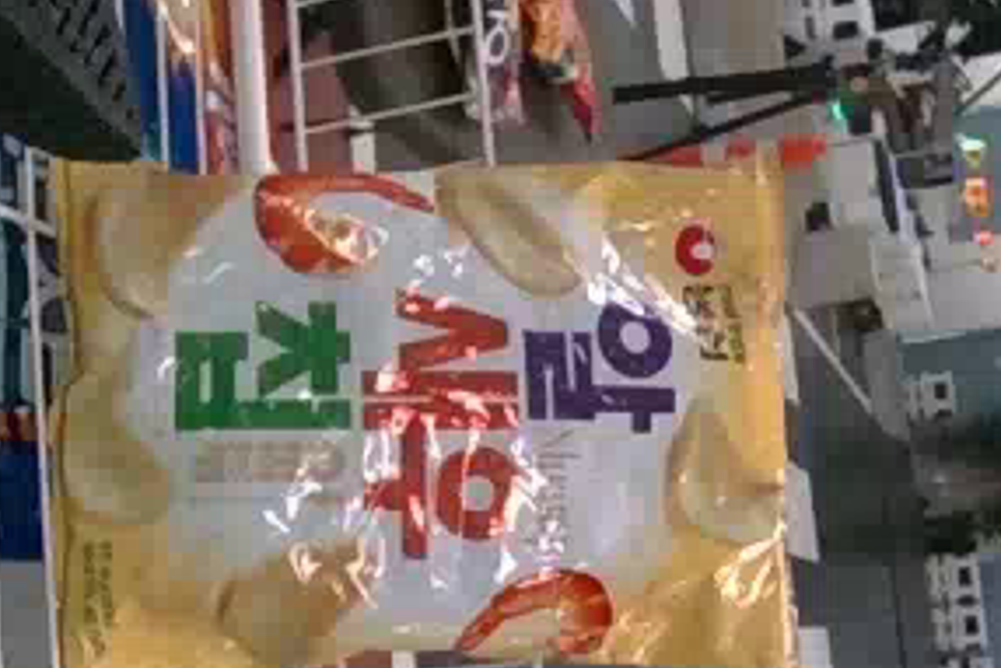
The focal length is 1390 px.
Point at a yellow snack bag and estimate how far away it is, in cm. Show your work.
Position in the image: (432, 435)
Endpoints: (62, 446), (786, 429)
Apparent size = √((786 - 62)² + (446 - 429)²) = 724 px
Real size ≈ 22.3 cm
Depth = focal length × real size / apparent size = 1390 × 22.3 / 724 = 42.8 cm
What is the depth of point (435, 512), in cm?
41.5
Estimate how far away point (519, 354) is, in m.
0.428
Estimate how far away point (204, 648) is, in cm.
40.2
